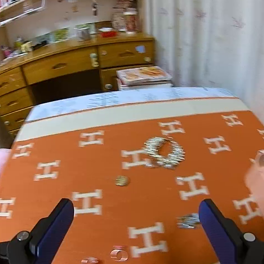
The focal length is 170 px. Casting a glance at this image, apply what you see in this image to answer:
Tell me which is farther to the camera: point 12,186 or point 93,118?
point 93,118

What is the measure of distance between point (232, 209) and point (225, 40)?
0.540 metres

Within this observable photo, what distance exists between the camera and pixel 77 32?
95.8cm

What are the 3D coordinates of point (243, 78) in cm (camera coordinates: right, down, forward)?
(36.7, -19.0, 46.3)

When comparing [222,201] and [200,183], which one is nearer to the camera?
[222,201]

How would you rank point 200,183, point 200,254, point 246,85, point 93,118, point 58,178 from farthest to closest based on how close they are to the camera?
point 246,85 > point 93,118 > point 58,178 > point 200,183 > point 200,254

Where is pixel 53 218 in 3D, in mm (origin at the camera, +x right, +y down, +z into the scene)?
(-44, 46, 79)

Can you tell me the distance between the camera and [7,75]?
862 millimetres

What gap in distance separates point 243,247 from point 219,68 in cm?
63.3

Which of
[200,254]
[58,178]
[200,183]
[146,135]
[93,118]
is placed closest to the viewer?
[200,254]

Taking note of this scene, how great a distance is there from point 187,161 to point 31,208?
292 mm

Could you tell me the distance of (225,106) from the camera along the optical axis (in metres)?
0.439

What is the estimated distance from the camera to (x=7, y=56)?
104.6cm

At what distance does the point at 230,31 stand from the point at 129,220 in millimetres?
625

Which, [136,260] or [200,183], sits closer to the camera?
[136,260]

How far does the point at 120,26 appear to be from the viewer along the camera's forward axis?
116.2 cm

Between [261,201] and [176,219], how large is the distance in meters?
0.153

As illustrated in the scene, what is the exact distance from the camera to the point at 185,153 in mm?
313

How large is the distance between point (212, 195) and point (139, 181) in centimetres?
12.5

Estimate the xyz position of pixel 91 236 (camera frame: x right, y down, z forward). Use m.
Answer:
(-0.059, 0.145, 0.204)

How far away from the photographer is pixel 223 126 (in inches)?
14.62

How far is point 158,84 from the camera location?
0.845 m

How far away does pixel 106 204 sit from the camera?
243mm
